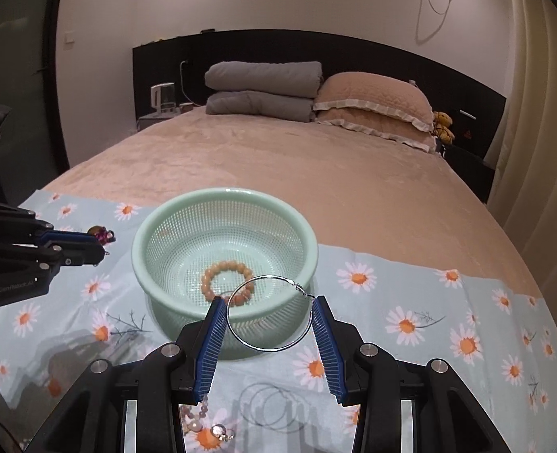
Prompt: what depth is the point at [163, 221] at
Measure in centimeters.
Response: 29.4 centimeters

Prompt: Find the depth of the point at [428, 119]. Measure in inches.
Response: 40.4 inches

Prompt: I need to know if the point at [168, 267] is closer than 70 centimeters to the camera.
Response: yes

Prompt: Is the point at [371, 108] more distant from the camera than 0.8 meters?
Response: yes

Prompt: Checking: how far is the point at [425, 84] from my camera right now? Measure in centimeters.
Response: 121.3 centimeters

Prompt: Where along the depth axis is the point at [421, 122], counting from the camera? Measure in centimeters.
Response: 103.0 centimeters

